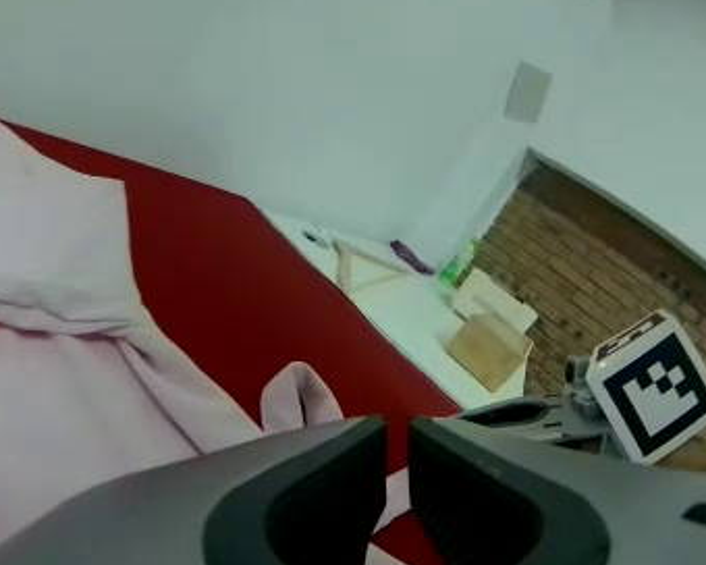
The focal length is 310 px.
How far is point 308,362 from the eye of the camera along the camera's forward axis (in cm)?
29.2

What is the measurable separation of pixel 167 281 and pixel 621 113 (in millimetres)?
1478

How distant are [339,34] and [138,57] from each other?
353mm

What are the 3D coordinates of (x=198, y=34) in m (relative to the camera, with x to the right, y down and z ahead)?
(-0.237, -0.353, 0.365)

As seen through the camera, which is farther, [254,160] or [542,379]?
[542,379]

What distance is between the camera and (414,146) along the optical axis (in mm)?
869

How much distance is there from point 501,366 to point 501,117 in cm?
107.0

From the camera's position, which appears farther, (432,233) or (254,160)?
(432,233)

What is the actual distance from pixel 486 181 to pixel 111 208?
3.820 ft

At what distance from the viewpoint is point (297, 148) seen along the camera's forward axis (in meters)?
0.626

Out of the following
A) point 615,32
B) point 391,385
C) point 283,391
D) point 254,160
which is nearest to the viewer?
point 283,391

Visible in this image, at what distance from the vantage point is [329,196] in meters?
0.776

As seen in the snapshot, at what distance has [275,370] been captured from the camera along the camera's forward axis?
256 mm

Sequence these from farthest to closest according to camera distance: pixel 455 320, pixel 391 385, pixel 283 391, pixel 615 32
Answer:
pixel 615 32, pixel 455 320, pixel 391 385, pixel 283 391

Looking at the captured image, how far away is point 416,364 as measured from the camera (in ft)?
1.351

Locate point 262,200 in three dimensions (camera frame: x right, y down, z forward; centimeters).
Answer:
(-19.4, -17.2, 65.0)

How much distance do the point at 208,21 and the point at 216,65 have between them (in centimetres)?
6.8

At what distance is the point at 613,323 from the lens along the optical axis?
0.984 metres

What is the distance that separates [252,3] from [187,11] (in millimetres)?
100

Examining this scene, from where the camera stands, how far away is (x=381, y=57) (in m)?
0.588

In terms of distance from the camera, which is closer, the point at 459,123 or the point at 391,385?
the point at 391,385

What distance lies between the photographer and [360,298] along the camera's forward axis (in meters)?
0.507

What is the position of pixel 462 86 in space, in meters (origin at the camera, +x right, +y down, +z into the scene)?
(0.320, -0.603, 0.817)
